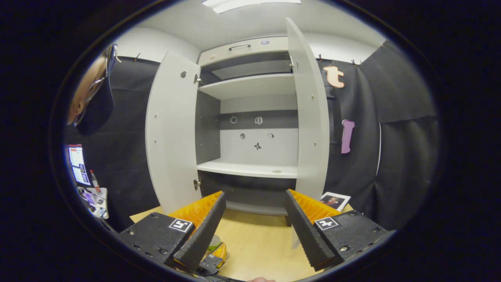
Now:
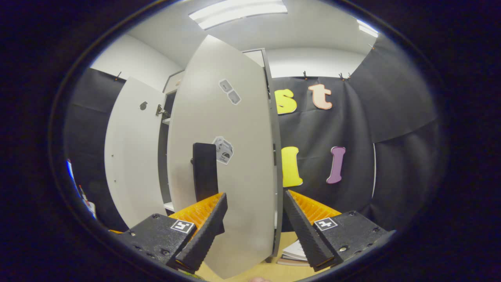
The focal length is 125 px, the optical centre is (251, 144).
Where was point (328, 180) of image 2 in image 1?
[338, 150]
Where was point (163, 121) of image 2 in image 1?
[199, 88]
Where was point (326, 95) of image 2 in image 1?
[339, 76]
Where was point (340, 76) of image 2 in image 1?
[352, 62]
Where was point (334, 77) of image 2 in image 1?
[347, 62]
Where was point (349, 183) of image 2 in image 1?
[357, 156]
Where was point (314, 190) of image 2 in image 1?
hidden
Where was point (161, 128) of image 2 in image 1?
[197, 95]
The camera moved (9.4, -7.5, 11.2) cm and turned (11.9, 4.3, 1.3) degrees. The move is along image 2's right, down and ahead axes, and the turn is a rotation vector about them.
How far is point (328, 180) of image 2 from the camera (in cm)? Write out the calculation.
Same point in image 1: (338, 150)
Lens distortion: too large to triangulate
Depth ≈ 71.3 cm
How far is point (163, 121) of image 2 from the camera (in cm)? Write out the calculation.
Same point in image 1: (199, 88)
Lens distortion: too large to triangulate
Depth ≈ 46.9 cm
